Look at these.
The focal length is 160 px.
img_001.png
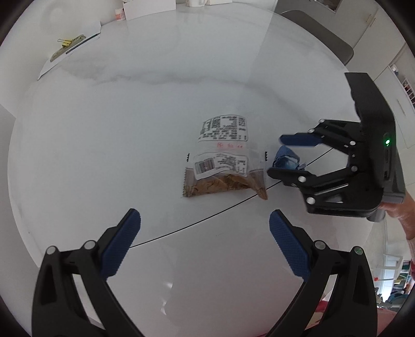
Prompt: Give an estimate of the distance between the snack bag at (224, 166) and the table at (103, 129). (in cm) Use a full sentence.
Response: Measured point to point, the snack bag at (224, 166) and the table at (103, 129) are 19.0 cm apart.

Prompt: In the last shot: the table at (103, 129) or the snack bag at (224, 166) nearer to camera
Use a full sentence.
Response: Of the table at (103, 129) and the snack bag at (224, 166), the lower depth value goes to the snack bag.

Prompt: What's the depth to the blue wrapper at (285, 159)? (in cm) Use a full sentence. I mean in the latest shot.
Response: Looking through the camera, the blue wrapper at (285, 159) is about 17.4 cm away.

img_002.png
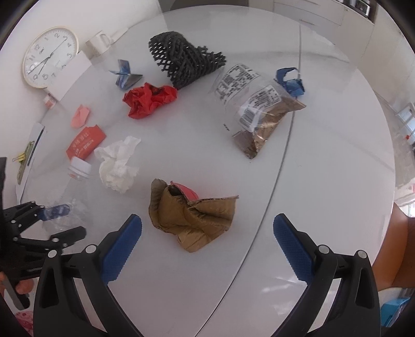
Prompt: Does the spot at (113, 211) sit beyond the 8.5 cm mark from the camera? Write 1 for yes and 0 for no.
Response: 1

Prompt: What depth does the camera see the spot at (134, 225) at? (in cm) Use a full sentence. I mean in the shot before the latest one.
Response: The spot at (134, 225) has a depth from the camera of 9.9 cm.

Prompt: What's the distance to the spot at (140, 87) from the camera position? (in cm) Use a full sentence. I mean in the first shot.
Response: Looking through the camera, the spot at (140, 87) is about 23.1 cm away.

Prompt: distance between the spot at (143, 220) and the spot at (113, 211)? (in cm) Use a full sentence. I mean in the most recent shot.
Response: The spot at (143, 220) and the spot at (113, 211) are 4.9 cm apart.

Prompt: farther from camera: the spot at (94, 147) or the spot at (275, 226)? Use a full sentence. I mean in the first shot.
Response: In terms of distance to the camera, between the spot at (94, 147) and the spot at (275, 226) the larger belongs to the spot at (94, 147).

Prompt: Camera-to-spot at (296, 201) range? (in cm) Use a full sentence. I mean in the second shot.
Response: The estimated depth of the spot at (296, 201) from the camera is 15.3 cm.

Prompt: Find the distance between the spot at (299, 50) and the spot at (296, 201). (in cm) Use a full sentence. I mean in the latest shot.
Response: The spot at (299, 50) and the spot at (296, 201) are 35.3 cm apart.

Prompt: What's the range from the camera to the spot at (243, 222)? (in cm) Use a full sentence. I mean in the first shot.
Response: Looking through the camera, the spot at (243, 222) is about 18.3 cm away.

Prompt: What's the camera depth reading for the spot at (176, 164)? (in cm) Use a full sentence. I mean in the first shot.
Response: The distance between the camera and the spot at (176, 164) comes out to 19.8 cm.

